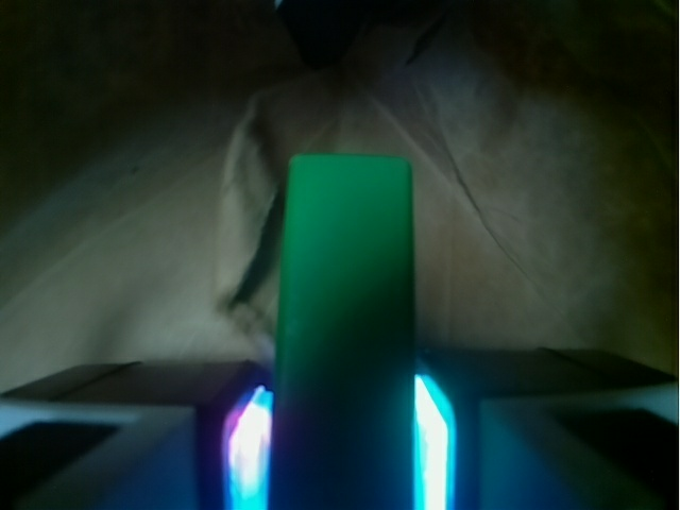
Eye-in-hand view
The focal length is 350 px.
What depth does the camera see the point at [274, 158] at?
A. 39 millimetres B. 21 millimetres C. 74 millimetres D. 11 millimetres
C.
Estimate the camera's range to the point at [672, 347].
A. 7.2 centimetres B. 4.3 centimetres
A.
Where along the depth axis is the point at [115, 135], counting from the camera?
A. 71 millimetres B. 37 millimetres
A.
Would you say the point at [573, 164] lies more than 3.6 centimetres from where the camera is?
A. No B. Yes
B.
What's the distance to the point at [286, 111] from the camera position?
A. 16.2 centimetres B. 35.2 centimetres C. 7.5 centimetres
C.
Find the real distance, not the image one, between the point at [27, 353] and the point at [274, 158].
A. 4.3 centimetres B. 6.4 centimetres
B.
